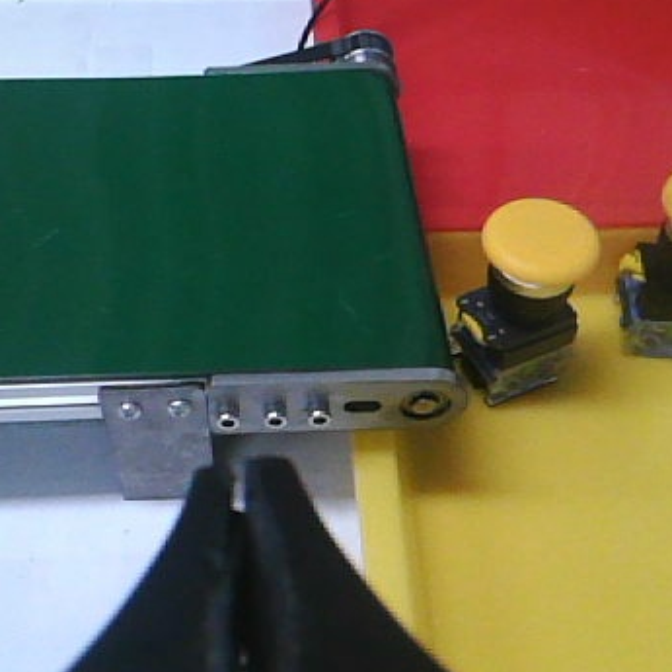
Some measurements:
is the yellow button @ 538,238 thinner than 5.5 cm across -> Yes
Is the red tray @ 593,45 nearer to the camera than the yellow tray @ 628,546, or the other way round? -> yellow tray
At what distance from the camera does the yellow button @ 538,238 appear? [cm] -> 31.8
